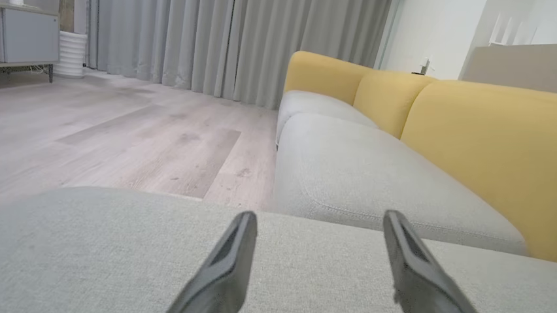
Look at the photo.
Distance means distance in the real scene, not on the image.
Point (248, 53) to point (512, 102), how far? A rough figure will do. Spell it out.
Three hundred eight centimetres
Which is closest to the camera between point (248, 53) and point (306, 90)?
Point (306, 90)
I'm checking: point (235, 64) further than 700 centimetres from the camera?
Nope
